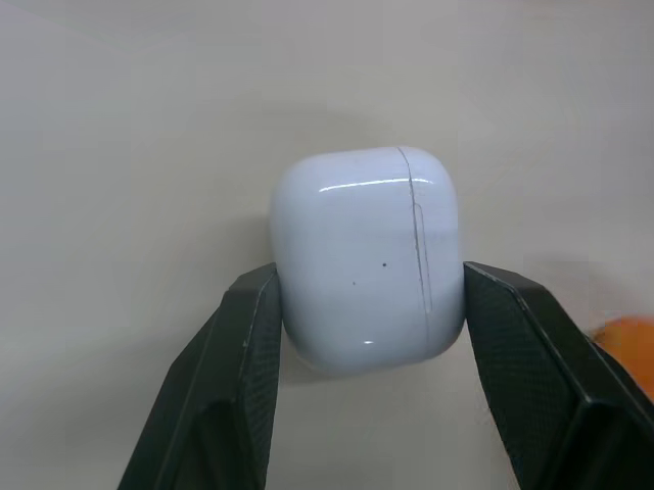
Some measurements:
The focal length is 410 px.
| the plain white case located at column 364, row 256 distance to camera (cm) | 8.9 |
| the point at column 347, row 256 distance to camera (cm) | 8.9 |
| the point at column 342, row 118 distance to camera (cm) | 11.5 |
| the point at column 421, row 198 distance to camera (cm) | 9.0 |
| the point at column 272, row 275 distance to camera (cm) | 8.9 |
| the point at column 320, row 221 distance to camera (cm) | 8.9 |
